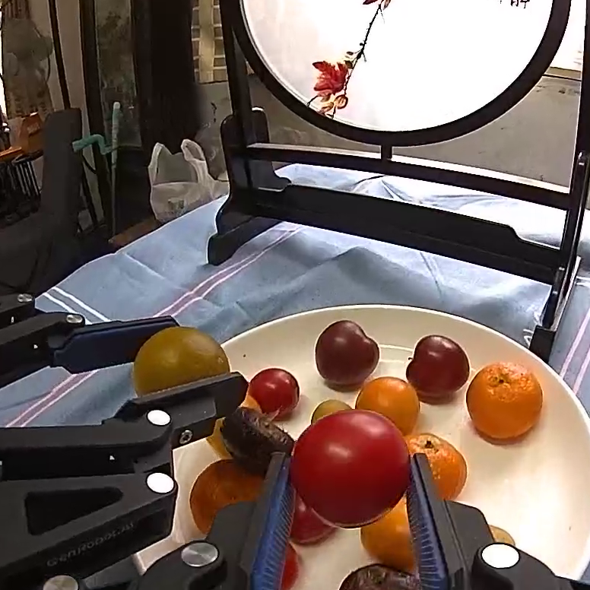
Prompt: Sweeping the yellow-green fruit located at column 179, row 360 farther from the red tomato located at column 350, row 466: fingers go on which side of the yellow-green fruit located at column 179, row 360, right or left, in the camera view?
Response: right

Prompt: Going left to right through the image, is the red tomato located at column 350, row 466 the first of the yellow-green fruit located at column 179, row 360 and the red tomato located at column 350, row 466 you would count?
Response: no

Prompt: Would the lens need a shorter focus distance for the yellow-green fruit located at column 179, row 360 than for the red tomato located at column 350, row 466?
Response: no

